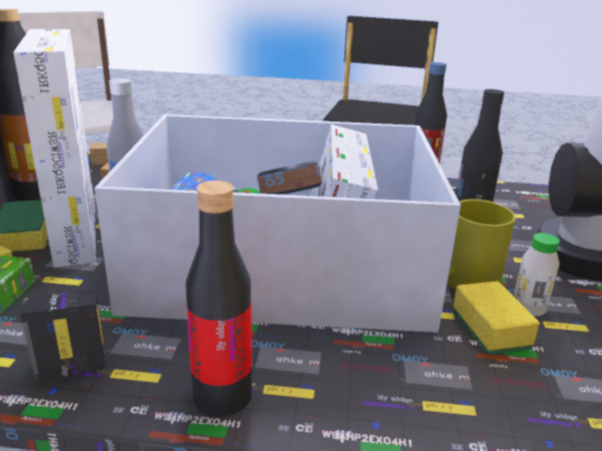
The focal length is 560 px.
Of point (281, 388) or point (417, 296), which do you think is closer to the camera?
point (281, 388)

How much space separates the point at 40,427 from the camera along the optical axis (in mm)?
533

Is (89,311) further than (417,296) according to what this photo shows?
No

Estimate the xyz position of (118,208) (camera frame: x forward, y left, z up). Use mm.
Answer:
(629, 204, 19)

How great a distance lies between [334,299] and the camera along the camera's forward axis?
2.205 ft

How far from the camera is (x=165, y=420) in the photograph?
547mm

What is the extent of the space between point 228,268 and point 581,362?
43.2cm

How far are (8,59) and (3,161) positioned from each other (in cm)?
17.9

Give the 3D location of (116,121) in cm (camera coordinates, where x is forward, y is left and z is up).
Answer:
(83.0, 27.2, 15.3)

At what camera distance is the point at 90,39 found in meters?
2.48

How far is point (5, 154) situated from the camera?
3.184 ft

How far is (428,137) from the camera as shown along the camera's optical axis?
106.1 cm

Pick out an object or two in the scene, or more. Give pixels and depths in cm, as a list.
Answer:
- box [57, 143]: 71.9 cm
- sponge [23, 225]: 82.1 cm
- mug [481, 242]: 73.1 cm

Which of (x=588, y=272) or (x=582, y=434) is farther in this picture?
(x=588, y=272)

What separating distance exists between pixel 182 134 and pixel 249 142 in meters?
0.11

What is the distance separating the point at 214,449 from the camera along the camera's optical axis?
0.52 m

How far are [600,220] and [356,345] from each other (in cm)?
41.3

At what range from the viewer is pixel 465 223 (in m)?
0.73
